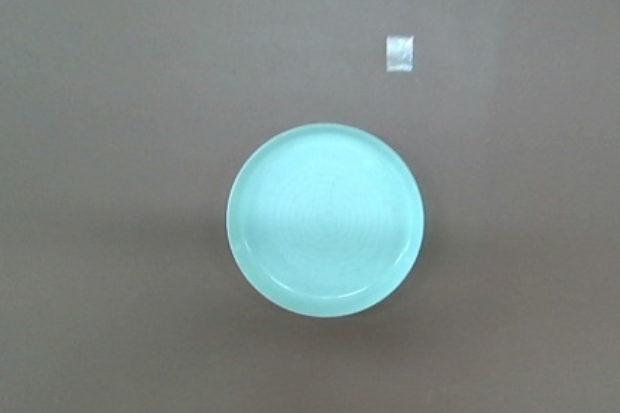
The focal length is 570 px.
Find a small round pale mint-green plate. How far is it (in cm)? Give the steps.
Position in the image: (325, 215)
Endpoints: (256, 289), (393, 151)
Span in pixels = sqrt((393 - 256)^2 + (289 - 151)^2) = 194 px
Physical span ≈ 18.5 cm
Distance = focal length * physical span / span in pixels = 570 * 18.5 / 194 = 54.4 cm
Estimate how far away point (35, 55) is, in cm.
50.1
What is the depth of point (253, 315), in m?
0.565
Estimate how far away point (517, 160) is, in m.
0.551
